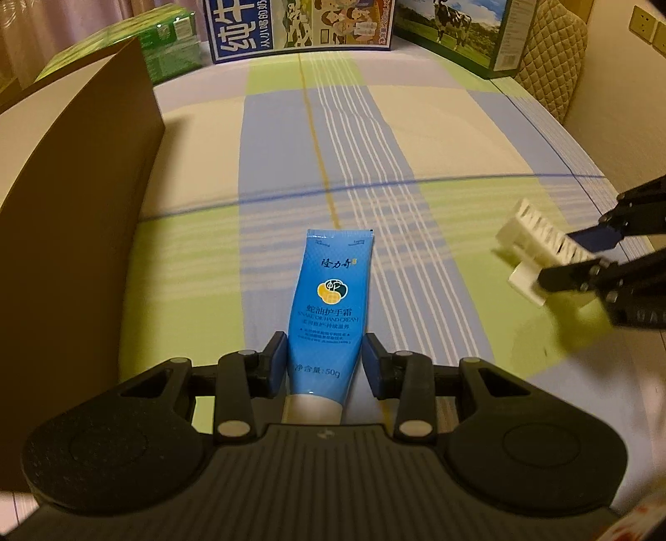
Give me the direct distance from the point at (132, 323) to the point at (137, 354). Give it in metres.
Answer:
0.023 metres
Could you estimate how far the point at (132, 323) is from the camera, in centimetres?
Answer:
17.4 centimetres
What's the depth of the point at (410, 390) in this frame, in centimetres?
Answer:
7.7 centimetres
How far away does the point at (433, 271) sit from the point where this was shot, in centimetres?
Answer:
20.1 centimetres
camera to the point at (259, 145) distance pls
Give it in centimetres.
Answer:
26.4 centimetres
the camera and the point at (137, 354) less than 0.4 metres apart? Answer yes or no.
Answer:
yes
